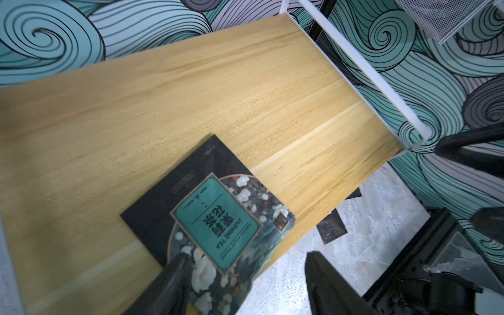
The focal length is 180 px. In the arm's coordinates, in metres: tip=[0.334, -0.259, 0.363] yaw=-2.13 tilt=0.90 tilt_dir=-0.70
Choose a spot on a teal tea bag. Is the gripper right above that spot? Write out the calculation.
Teal tea bag: at (218, 218)
Spot straight below the gripper: (243, 258)
Error right in the picture ~ -0.017 m
Error up in the picture ~ 0.022 m
Picture right, in the arm's axes = (cos(yaw), sin(yaw)) = (cos(-2.13), sin(-2.13)) = (-0.531, -0.848)
Picture up, in the arm's axes = (-sin(yaw), cos(yaw)) = (0.848, -0.531)
Move = error right * picture right + error up * picture up = -0.017 * (-0.531, -0.848) + 0.022 * (0.848, -0.531) = (0.028, 0.003) m
New position = tip + move = (0.334, -0.259) + (0.028, 0.003) = (0.362, -0.256) m
Distance to move = sqrt(0.028**2 + 0.003**2) = 0.028 m
Lined up (within 0.02 m)? 0.028 >= 0.02, so no
